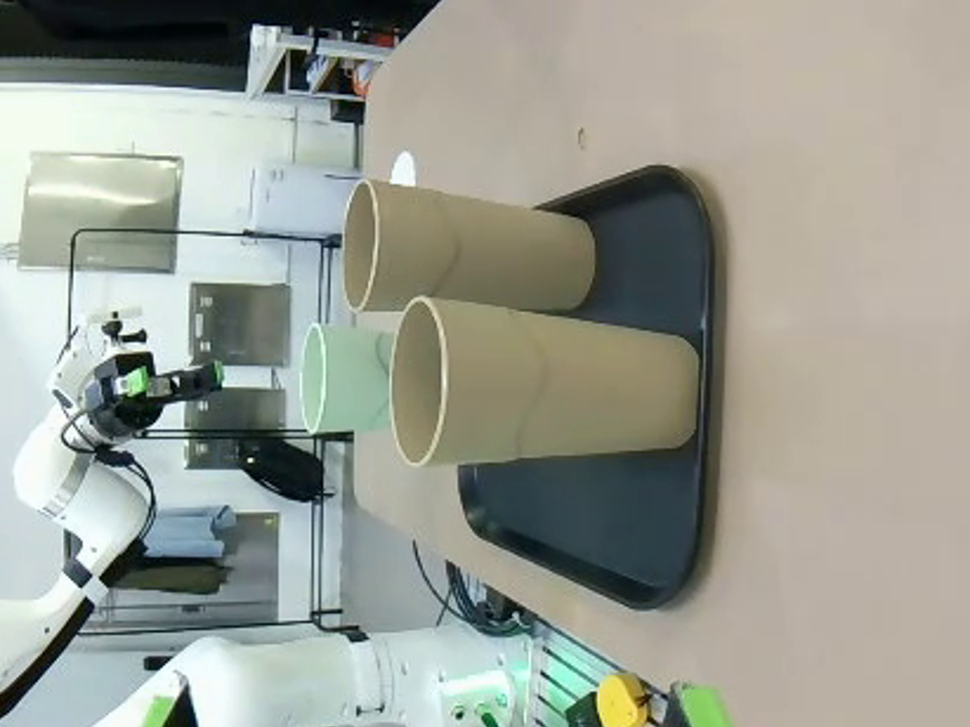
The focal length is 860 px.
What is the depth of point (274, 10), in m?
2.18
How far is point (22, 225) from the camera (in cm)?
374.4
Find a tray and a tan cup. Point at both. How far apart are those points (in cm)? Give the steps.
Tray: at (612, 525), depth ~ 54.6 cm
Tan cup: at (492, 383), depth ~ 39.9 cm
Gap in the image plane ~ 11.9 cm
Depth gap = 54.6 - 39.9 = 14.7 cm
Straight-line distance = sqrt(gap in the image plane**2 + depth gap**2) = sqrt(11.9**2 + 14.7**2) = 18.9 cm
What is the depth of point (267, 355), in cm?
413.7
